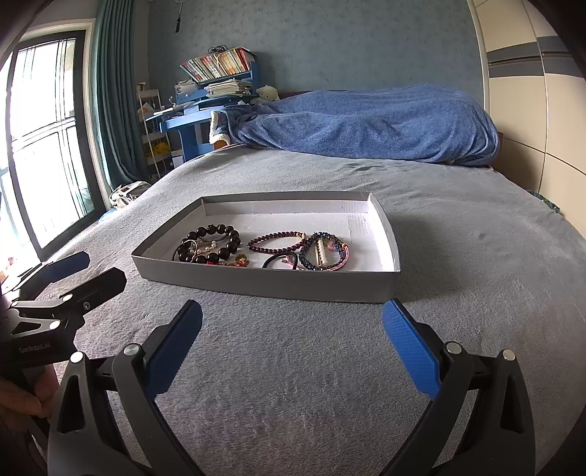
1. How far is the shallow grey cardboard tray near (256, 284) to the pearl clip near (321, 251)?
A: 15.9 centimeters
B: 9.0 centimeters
B
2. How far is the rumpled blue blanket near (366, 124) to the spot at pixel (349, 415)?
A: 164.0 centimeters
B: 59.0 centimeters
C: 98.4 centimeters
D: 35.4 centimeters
C
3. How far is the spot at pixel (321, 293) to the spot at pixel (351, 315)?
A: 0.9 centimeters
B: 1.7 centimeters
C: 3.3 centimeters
C
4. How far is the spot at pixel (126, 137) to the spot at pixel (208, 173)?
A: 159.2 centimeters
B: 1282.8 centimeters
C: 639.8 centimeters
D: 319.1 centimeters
A
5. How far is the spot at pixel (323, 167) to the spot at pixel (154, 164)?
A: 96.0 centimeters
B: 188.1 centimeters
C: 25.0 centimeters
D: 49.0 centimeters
B
